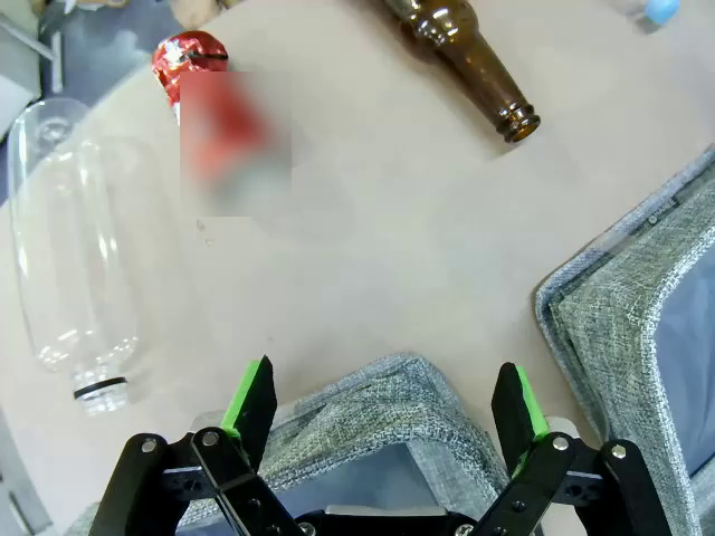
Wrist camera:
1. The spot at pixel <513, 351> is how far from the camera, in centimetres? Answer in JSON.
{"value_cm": 20.5}
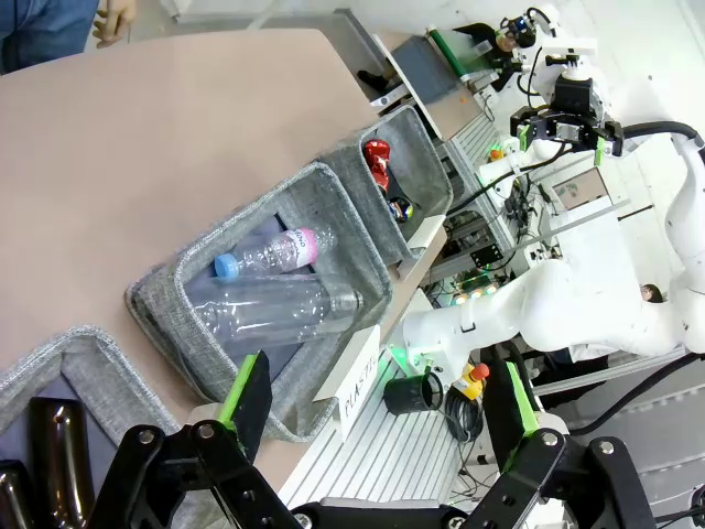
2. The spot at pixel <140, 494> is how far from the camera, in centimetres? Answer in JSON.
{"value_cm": 7.4}
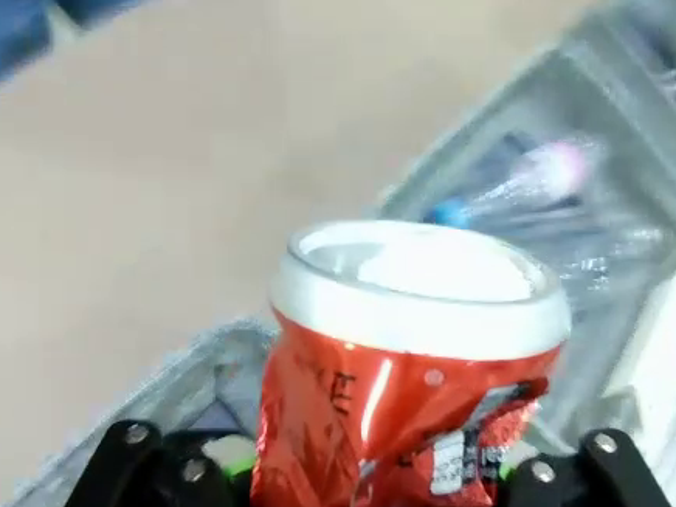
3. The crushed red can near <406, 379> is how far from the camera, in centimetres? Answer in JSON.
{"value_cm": 9.0}
